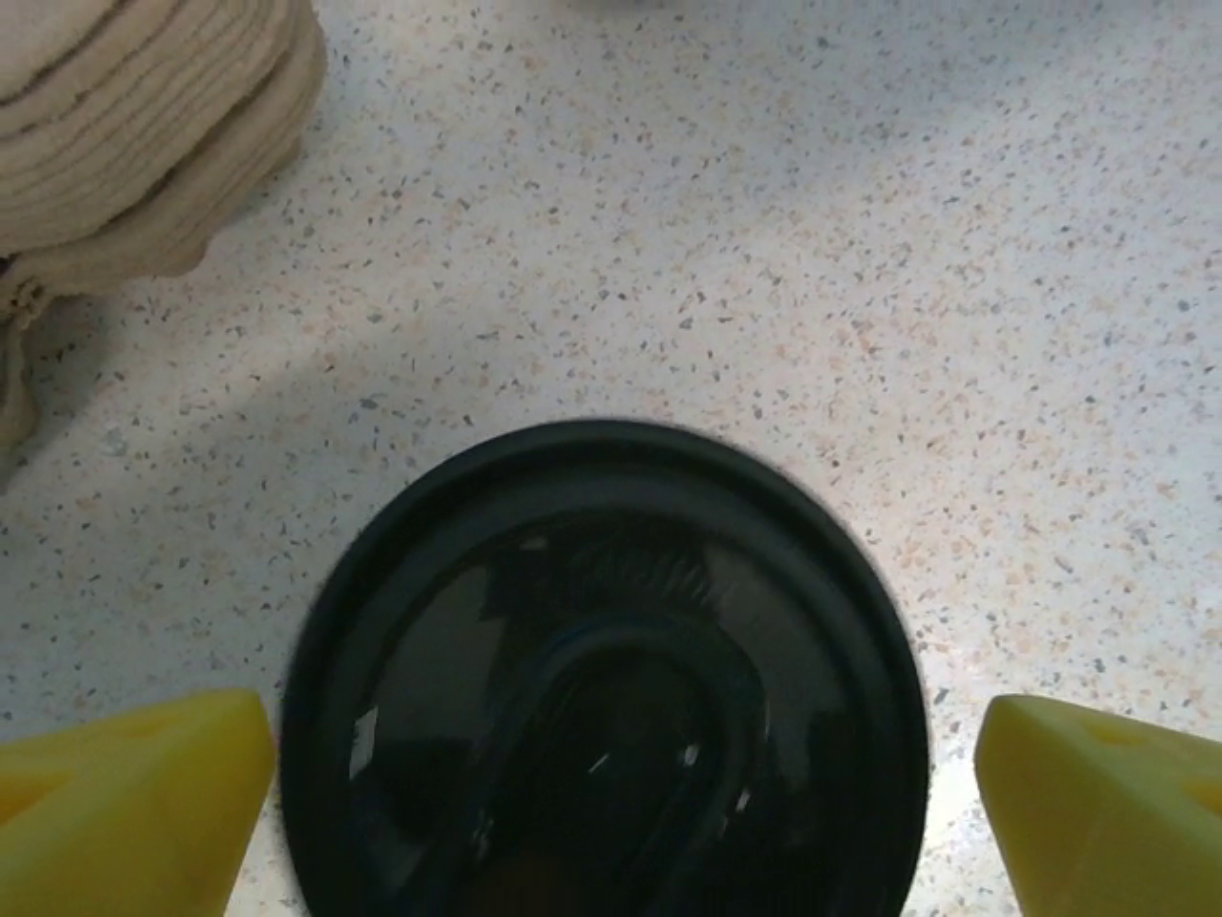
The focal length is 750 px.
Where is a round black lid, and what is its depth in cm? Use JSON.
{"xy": [602, 650], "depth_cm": 9.2}
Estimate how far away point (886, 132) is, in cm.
24.1
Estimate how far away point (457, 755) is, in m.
0.091
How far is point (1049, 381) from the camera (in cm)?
22.8
